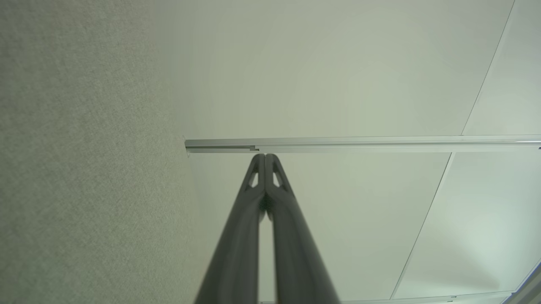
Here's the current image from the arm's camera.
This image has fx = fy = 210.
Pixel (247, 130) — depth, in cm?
71.9 centimetres

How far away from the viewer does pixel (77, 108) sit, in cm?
17.0 centimetres

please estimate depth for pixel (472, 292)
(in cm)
116.9 centimetres

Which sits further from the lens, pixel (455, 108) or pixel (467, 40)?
Pixel (455, 108)

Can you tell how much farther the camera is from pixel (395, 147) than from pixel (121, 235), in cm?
54.6 centimetres

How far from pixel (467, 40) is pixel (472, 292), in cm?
147.4 centimetres

